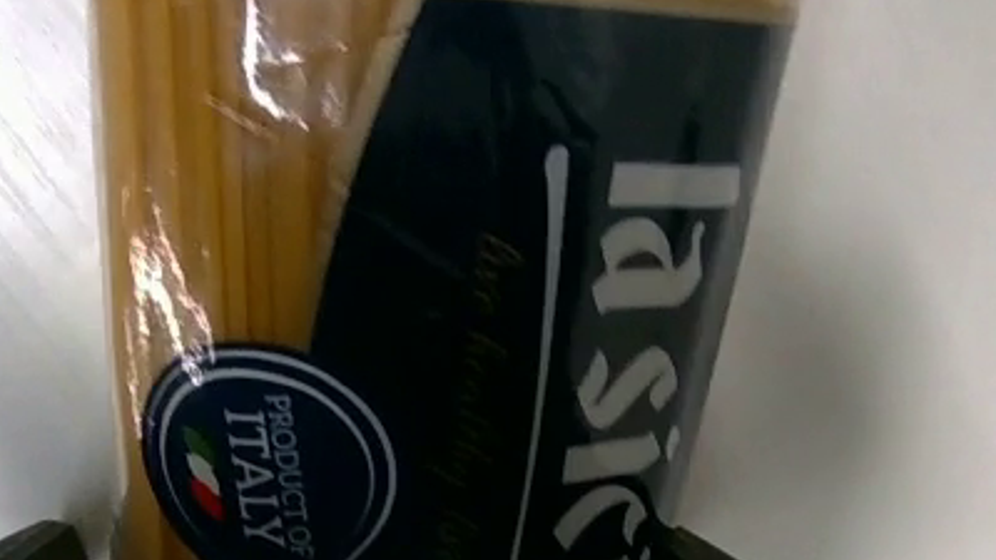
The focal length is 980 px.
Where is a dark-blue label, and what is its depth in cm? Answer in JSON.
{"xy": [267, 461], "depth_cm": 11.0}
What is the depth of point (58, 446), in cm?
14.2
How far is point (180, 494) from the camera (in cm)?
11.5
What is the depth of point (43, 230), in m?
0.128
